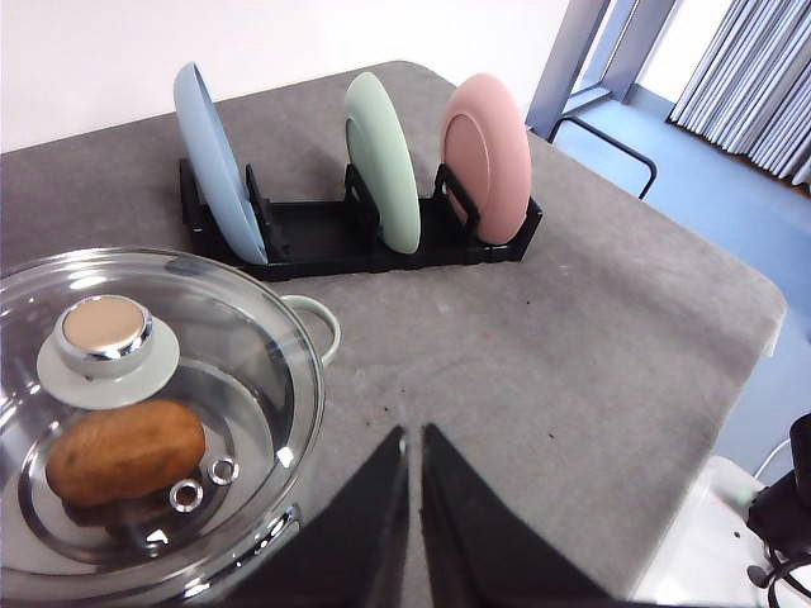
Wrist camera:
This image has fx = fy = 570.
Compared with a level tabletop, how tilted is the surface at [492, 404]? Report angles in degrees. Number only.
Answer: 0
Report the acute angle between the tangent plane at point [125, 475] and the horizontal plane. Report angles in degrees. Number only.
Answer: 75
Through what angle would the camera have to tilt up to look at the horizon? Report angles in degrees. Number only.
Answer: 43
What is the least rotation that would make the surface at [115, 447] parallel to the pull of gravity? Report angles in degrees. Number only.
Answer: 72
